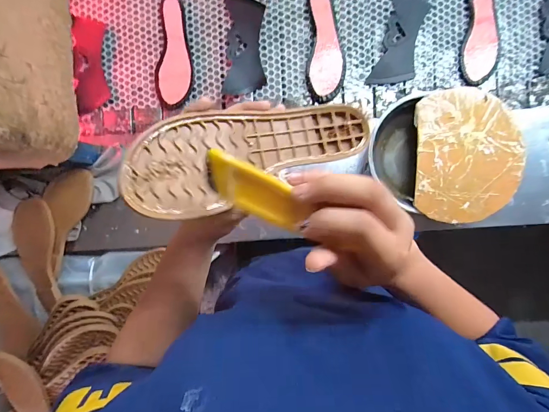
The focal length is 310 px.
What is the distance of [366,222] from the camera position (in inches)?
7.24

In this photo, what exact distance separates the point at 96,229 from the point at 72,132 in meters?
0.214

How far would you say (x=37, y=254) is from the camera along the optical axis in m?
0.669

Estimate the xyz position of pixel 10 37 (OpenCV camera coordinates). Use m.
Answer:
(-0.363, -0.234, 0.457)

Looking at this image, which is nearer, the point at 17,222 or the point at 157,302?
the point at 157,302

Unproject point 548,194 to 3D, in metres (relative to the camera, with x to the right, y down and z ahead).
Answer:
(0.568, -0.024, 0.596)

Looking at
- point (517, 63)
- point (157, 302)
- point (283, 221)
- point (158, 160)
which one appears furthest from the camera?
point (517, 63)

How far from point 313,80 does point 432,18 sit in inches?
11.25

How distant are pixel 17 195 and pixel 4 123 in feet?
0.884

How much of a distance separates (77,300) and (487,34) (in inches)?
38.48

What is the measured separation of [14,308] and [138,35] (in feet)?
2.086

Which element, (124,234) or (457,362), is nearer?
(457,362)

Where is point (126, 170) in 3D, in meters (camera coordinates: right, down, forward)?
(-0.110, -0.027, 0.242)

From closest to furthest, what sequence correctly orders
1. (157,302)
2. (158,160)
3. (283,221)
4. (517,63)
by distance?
(283,221), (158,160), (157,302), (517,63)

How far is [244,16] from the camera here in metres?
0.665

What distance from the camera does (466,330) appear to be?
30.4cm

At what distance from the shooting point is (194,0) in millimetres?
683

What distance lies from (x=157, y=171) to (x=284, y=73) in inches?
19.61

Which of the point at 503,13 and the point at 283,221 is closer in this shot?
the point at 283,221

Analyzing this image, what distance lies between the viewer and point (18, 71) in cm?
46.6

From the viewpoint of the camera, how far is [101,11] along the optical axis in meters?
0.695

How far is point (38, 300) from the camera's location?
2.269 feet

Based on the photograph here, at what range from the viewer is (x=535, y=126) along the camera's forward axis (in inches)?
24.57
